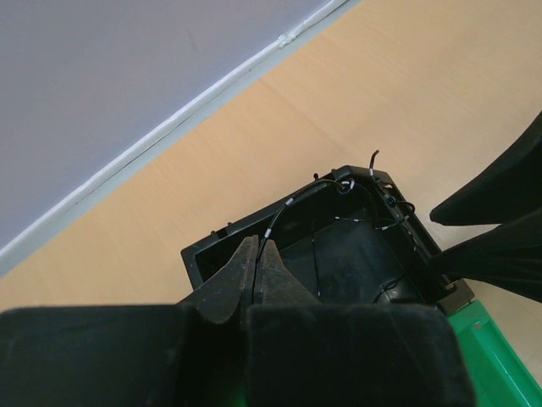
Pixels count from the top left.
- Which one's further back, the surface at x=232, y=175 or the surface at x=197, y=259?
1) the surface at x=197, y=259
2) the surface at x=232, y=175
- 2
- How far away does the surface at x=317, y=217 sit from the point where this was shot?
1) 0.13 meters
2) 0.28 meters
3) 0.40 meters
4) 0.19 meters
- 2
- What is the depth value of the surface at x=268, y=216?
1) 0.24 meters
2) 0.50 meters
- 1
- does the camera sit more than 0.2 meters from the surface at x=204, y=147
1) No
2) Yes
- 2
